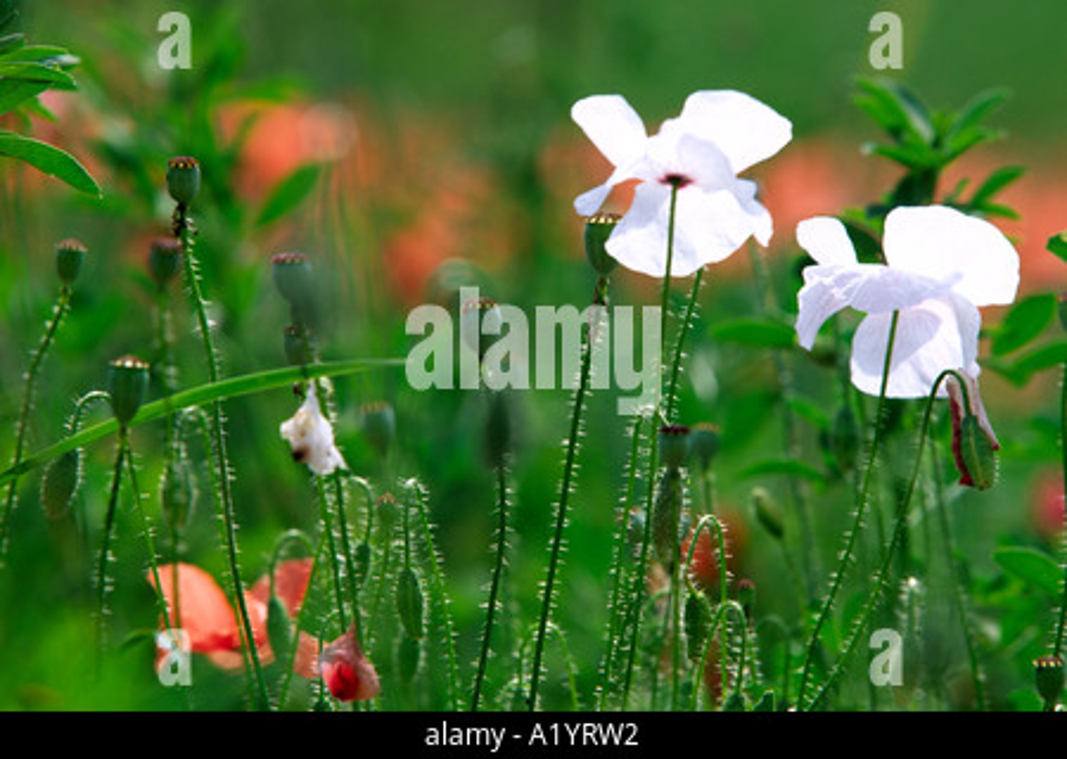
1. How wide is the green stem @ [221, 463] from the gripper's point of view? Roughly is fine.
3mm
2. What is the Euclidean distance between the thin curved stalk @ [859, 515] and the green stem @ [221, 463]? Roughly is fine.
186mm
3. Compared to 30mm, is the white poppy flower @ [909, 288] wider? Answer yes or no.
yes
